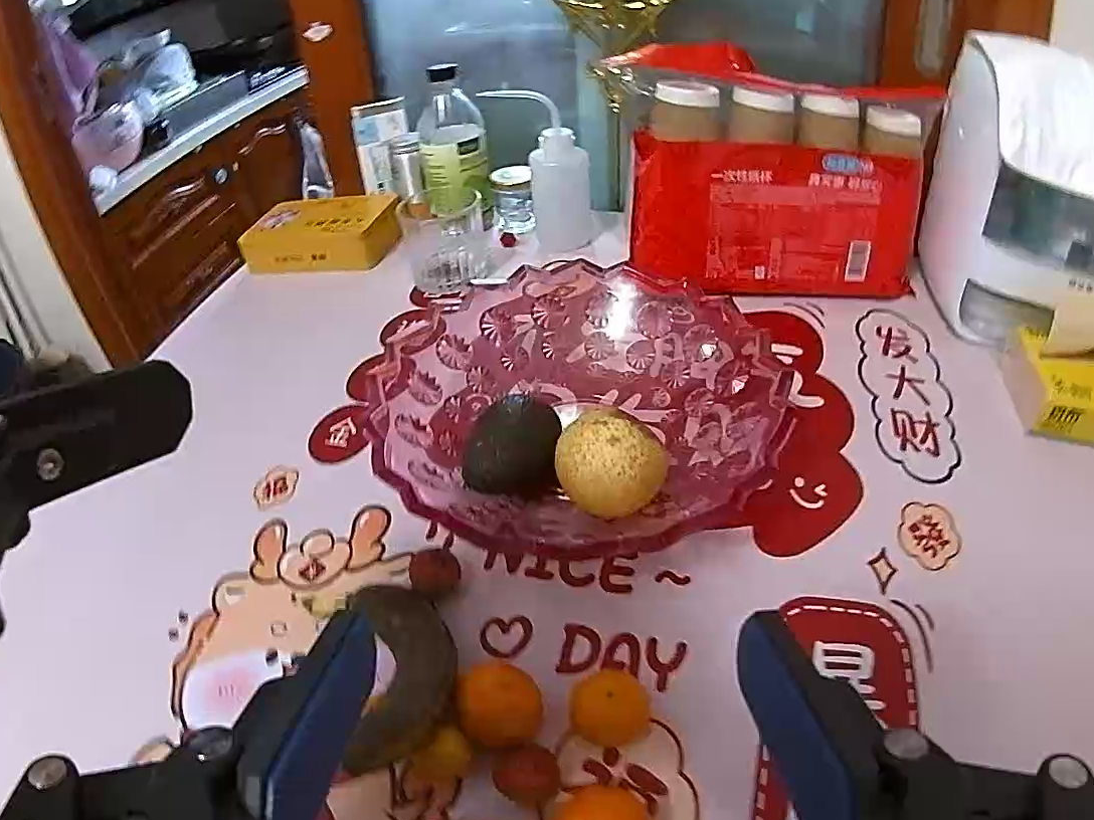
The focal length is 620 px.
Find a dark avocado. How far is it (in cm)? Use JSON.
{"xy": [517, 432], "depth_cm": 37.5}
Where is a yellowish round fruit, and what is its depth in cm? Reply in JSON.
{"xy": [612, 464], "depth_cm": 34.3}
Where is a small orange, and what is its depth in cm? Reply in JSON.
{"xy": [606, 704], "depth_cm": 28.0}
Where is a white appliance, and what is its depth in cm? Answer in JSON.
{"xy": [1037, 192], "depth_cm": 37.1}
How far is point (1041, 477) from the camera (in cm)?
38.6
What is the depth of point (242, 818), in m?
0.06
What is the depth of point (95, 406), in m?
0.08
